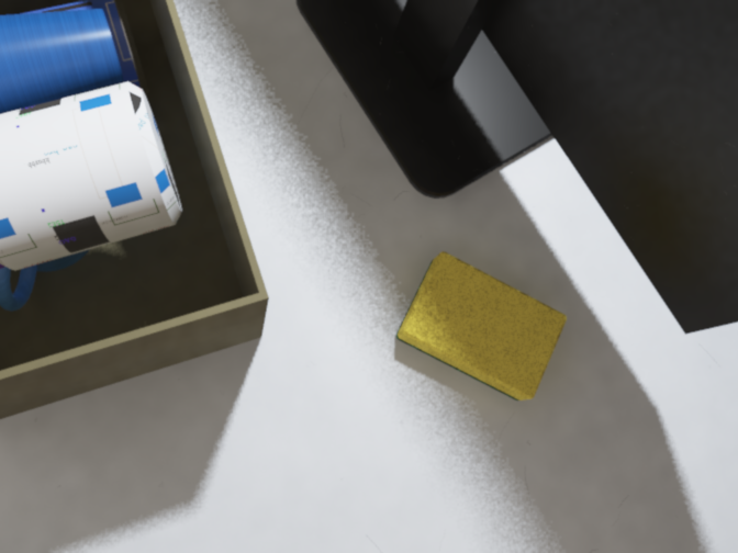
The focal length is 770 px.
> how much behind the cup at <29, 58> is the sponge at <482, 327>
11.9 centimeters
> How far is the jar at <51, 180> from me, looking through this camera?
40.3 centimeters
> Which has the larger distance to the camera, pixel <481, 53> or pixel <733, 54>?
Pixel <481, 53>
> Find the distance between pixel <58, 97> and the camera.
48.1 centimeters
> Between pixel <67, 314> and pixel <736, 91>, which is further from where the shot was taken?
Pixel <67, 314>
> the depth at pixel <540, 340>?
58.4 centimeters
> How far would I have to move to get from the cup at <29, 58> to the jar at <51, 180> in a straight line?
10.4 centimeters
